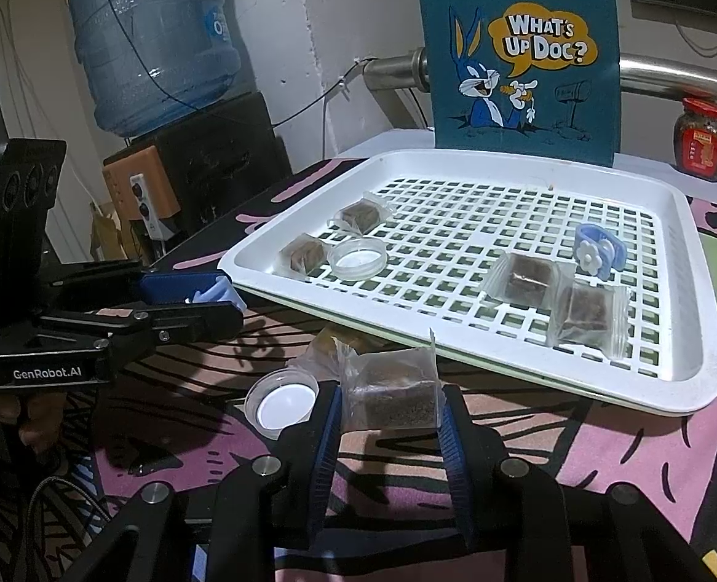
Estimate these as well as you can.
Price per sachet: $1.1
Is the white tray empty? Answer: No, there are several items in it.
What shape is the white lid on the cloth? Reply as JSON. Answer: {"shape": "round"}
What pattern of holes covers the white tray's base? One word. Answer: Grid
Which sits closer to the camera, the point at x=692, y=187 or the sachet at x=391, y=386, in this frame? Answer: The sachet at x=391, y=386.
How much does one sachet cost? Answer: $1.1 per sachet
